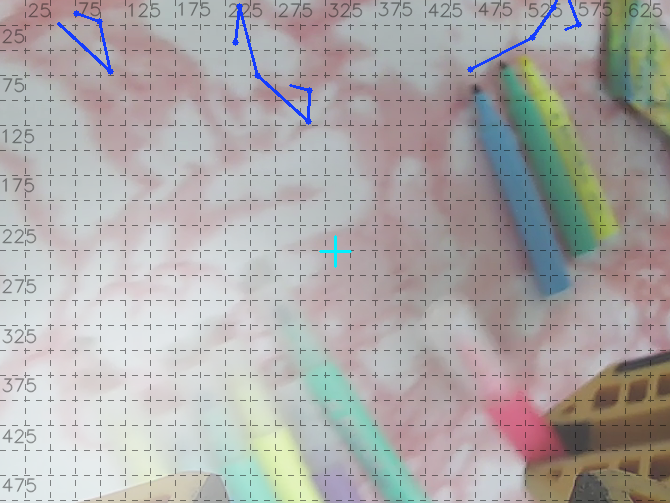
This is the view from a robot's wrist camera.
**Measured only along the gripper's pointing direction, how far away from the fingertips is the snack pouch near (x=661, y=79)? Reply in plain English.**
Something like 0.360m.

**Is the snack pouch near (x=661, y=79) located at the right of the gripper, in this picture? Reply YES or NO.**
YES

